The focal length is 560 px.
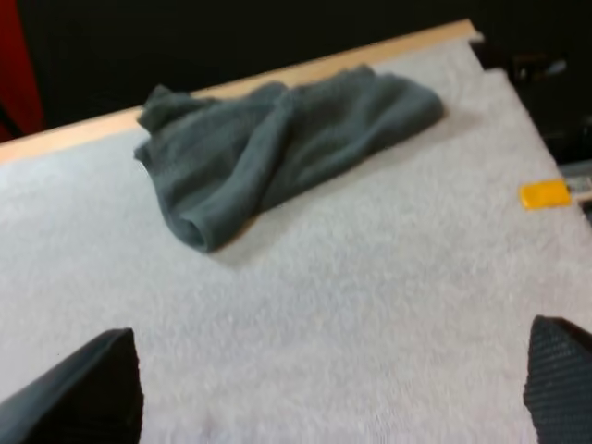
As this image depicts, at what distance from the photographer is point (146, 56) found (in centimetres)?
83.9

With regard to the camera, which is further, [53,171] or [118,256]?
[53,171]

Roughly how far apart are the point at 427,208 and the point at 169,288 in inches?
7.84

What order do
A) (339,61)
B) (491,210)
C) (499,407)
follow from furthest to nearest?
(339,61) → (491,210) → (499,407)

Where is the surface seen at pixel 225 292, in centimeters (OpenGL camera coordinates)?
(-5.6, -4.5, -40.5)

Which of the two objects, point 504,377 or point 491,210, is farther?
point 491,210

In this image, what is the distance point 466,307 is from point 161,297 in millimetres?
219

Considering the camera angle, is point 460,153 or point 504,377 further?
point 460,153

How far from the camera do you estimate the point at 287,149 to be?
1.495 ft

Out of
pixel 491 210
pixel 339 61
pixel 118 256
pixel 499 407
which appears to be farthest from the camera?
pixel 339 61

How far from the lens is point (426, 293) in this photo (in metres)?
0.358

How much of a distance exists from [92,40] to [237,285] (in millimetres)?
606

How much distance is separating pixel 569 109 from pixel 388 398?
0.362 metres

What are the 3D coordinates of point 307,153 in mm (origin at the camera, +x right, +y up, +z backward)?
(4, 62, -453)

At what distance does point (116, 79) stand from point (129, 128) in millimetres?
330

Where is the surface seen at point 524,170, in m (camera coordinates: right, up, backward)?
(0.157, 0.042, -0.401)

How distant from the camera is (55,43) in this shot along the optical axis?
87.0 cm

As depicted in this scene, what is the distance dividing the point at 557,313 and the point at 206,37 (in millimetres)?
629

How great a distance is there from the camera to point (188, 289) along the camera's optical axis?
16.45 inches

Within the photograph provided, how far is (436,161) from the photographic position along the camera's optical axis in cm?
43.0

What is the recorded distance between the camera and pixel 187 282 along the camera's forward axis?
42.2 centimetres

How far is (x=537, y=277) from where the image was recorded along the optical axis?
1.131 feet

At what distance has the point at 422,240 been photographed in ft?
1.264
